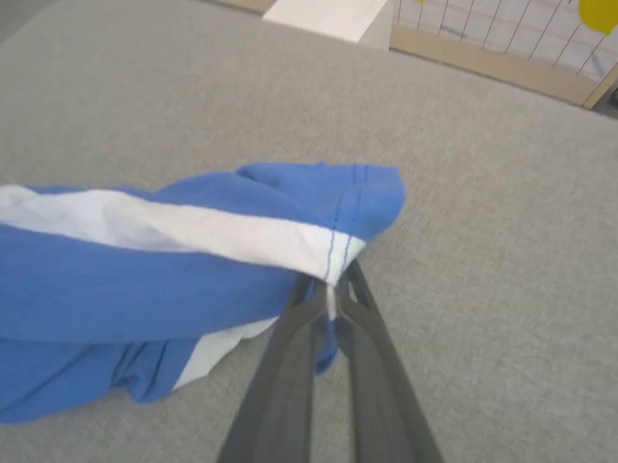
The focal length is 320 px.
Point (x=336, y=112) or the garment @ (x=118, y=277), farther from camera? Answer: point (x=336, y=112)
Point (x=331, y=116) or point (x=58, y=348), farther from camera? Answer: point (x=331, y=116)
Point (x=615, y=346) or point (x=536, y=29), farther from camera? Answer: point (x=536, y=29)
